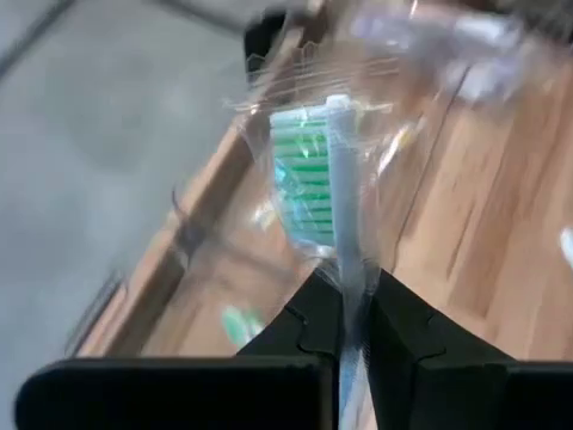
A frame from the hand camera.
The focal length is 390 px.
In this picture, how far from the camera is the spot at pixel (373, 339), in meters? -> 0.081
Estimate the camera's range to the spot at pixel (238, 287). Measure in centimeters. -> 36.1
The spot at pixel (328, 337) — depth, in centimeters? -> 6.5
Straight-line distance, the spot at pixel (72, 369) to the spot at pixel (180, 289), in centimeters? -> 33.9
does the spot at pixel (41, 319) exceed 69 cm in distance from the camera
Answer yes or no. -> Yes
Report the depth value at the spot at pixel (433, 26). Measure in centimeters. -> 43.1
